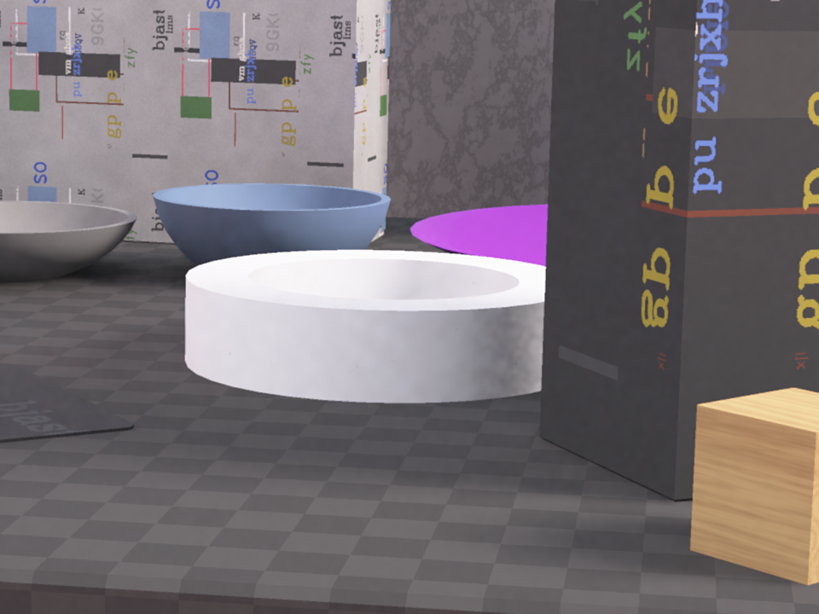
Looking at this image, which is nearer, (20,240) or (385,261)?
(385,261)

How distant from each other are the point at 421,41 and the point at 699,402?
14.328 feet

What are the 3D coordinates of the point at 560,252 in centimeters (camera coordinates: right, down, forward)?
(3.5, -1.3, 49.4)

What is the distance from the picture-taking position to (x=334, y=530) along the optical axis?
424 mm

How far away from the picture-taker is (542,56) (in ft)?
16.78

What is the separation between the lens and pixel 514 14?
16.445ft

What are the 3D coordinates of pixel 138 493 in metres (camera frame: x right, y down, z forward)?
(-0.057, 0.039, 0.449)

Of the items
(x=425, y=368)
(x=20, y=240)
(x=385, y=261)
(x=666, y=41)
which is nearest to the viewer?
(x=666, y=41)

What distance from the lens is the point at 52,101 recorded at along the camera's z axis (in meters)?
0.83

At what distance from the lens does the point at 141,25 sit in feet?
2.67

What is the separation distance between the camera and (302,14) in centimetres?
80.2

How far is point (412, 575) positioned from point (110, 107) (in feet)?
1.51

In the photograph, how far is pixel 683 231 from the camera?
443 mm

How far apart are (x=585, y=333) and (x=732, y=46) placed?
0.261 ft

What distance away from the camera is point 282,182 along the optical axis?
0.81 meters

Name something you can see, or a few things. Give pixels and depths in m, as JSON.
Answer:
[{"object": "bowl", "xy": [268, 227], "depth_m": 0.705}]

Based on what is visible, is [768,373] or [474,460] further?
[474,460]

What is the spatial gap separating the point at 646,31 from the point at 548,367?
0.09 metres
